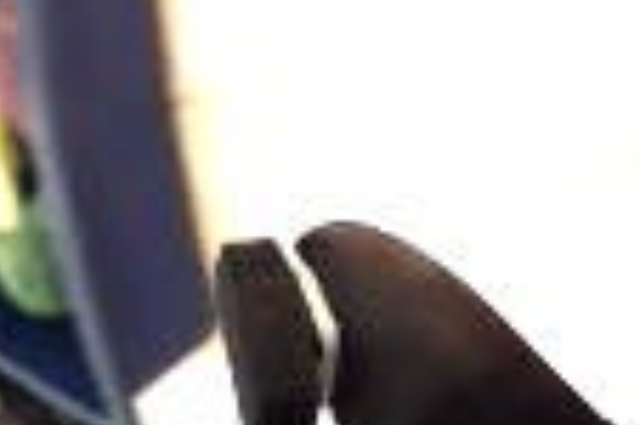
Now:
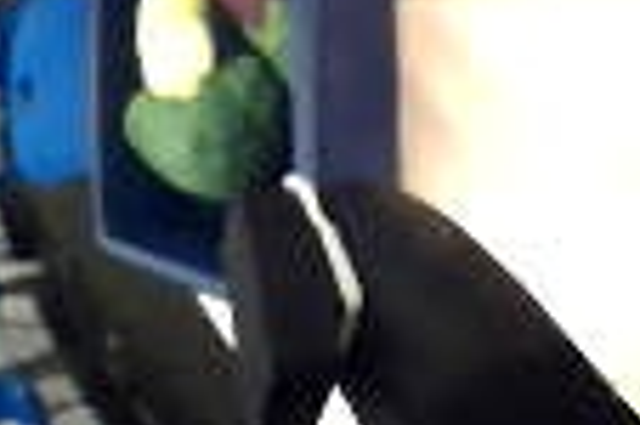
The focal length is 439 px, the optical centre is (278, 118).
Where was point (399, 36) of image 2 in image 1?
[177, 141]
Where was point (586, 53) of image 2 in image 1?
[336, 156]
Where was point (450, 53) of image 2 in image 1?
[220, 158]
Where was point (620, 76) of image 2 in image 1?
[370, 177]
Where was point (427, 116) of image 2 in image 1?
[211, 216]
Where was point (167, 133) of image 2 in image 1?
out of view
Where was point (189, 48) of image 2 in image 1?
out of view
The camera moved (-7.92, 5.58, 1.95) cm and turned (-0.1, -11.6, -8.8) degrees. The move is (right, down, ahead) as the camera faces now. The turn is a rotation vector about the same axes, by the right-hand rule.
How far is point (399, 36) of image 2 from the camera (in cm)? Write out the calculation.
Match in image 1: (177, 141)
Lens distortion: small
With the camera's turn undone = (177, 141) rotated by (0.1, 11.6, 8.8) degrees = (265, 131)
Parallax in x = 265 - 399 = -134 px
Pixels from centre = 265 - 278 = -13 px
Depth = (focal length * move right - pixels from centre * move ahead) / parallax = (439 * (-7.92) - (-13) * 1.95) / (-134) = (-3476.88 - (-25.35)) / (-134) = -3451.53 / (-134) = 25.8 cm
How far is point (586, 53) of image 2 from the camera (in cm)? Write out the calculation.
Match in image 1: (336, 156)
Lens distortion: too large to triangulate
Estimated depth ≈ 18.0 cm
